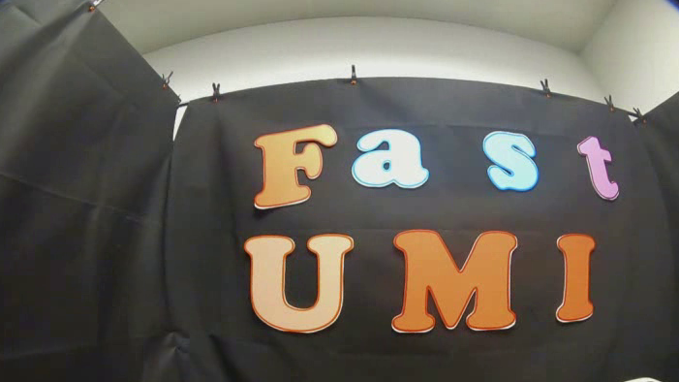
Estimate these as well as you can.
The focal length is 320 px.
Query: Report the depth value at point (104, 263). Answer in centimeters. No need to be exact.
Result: 59 cm
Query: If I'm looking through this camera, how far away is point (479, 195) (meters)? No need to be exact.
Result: 0.85 m
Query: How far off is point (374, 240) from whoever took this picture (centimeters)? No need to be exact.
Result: 84 cm
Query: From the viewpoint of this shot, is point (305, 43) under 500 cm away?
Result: Yes
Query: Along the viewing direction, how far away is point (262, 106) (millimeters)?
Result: 1165 mm
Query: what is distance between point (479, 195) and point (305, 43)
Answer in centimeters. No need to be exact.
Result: 206 cm
